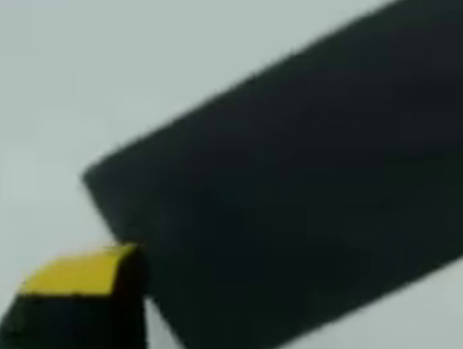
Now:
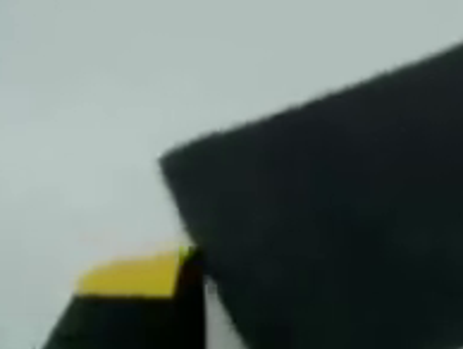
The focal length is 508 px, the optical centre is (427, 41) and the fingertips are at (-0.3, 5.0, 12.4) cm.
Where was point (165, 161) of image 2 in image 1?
[87, 175]
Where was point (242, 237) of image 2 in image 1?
[159, 231]
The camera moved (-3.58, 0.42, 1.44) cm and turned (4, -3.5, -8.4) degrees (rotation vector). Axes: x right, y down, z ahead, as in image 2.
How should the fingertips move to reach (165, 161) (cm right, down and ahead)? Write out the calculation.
Match in image 1: (87, 175)
Lens distortion: too large to triangulate
Depth ≈ 13.9 cm
Right of the camera ≈ -8.1 cm
Down from the camera ≈ 3.7 cm
Offset = (right, down, depth) − fingertips = (-8.1, 3.7, 13.9) − (-0.3, 5.0, 12.4) = (-7.8, -1.3, 1.5) cm
Between the fingers? no
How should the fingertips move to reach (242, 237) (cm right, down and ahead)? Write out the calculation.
Match in image 1: (159, 231)
Lens distortion: too large to triangulate
Depth ≈ 13.2 cm
Right of the camera ≈ -5.3 cm
Down from the camera ≈ 5.6 cm
Offset = (right, down, depth) − fingertips = (-5.3, 5.6, 13.2) − (-0.3, 5.0, 12.4) = (-5.0, 0.6, 0.8) cm
Between the fingers? no
